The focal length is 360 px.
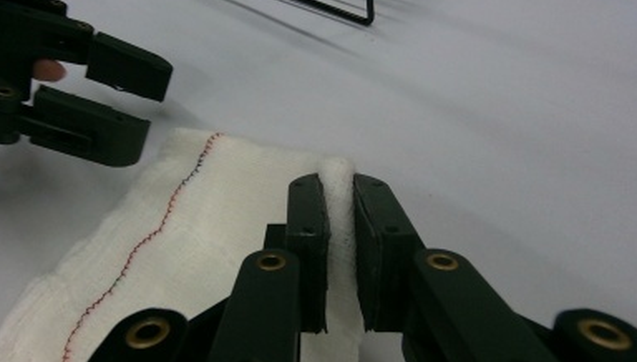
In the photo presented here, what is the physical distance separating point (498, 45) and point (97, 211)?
0.232 meters

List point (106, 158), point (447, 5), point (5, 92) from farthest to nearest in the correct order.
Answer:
1. point (447, 5)
2. point (106, 158)
3. point (5, 92)

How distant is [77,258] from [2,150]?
115mm

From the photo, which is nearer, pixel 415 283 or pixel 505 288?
pixel 415 283

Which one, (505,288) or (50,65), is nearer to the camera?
(505,288)

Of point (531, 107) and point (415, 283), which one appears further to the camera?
point (531, 107)

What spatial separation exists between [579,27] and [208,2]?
24.7cm

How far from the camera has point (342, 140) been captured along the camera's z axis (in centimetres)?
18.0

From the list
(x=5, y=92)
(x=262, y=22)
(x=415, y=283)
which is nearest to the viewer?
(x=415, y=283)

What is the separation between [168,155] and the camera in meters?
0.184

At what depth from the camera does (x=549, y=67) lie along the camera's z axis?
0.614ft

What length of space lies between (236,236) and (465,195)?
96 millimetres

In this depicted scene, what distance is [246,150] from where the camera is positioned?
6.60 inches

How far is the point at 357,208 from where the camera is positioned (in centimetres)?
9.4

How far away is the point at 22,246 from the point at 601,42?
1.027 ft

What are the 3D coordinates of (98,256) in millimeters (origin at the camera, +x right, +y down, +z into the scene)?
(-100, 34, 159)

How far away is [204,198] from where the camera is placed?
0.158 meters

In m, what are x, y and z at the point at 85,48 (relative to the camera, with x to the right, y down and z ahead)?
(-0.116, -0.066, 0.173)

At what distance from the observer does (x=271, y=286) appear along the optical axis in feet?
0.203

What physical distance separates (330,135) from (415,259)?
0.120m

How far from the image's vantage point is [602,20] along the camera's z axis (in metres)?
0.200

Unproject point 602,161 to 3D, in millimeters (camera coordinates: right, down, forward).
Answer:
(118, -8, 154)

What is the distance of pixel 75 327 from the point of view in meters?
0.135
